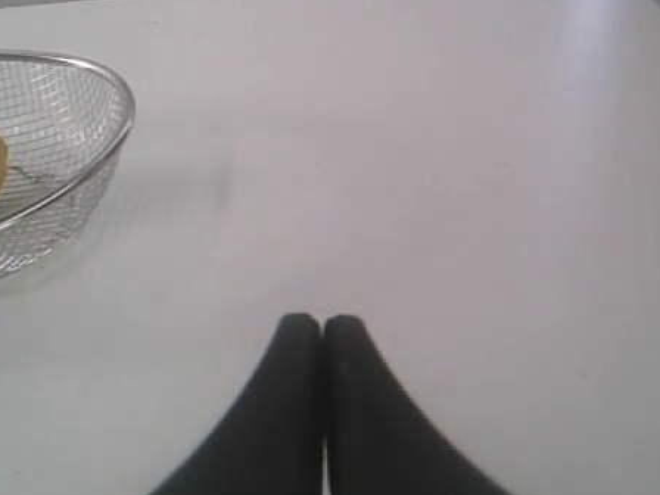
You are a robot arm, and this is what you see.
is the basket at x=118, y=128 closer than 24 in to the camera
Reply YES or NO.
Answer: YES
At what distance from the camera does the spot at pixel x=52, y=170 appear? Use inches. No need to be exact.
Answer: Roughly 18 in
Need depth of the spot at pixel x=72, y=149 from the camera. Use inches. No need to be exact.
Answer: Roughly 18 in
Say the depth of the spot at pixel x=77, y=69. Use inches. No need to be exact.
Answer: Roughly 17 in
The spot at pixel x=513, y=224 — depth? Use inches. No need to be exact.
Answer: Roughly 15 in
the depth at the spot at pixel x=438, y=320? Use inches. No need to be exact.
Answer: Roughly 13 in
